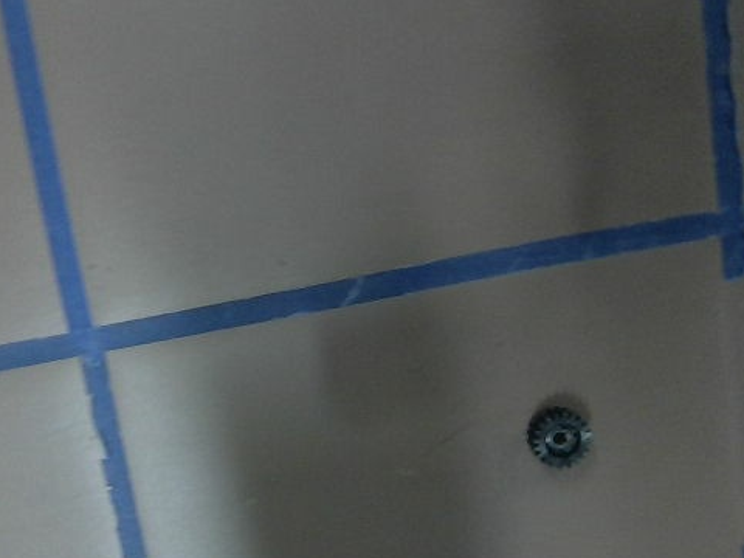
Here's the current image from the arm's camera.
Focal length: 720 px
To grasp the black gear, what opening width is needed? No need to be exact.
1 inch
